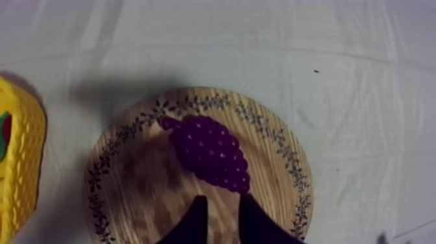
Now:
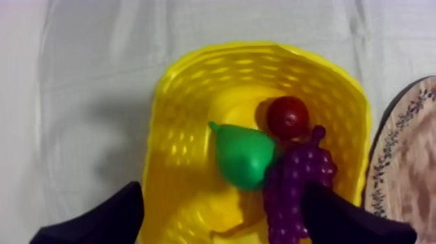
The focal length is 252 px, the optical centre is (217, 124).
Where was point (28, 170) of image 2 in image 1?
out of view
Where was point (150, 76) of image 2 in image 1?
out of view
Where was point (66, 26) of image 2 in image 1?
out of view
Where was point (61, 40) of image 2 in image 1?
out of view
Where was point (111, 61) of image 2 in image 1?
out of view
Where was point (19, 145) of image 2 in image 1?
out of view
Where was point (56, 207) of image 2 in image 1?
out of view
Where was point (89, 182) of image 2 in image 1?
out of view
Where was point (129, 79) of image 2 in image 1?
out of view
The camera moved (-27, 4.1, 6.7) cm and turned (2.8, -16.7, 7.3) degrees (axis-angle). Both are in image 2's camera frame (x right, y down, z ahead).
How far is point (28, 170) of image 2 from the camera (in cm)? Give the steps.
Same point in image 1: out of view, so can't triangulate
Depth ≈ 33.7 cm
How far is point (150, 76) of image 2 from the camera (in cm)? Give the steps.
Same point in image 1: out of view, so can't triangulate
Depth ≈ 33.6 cm
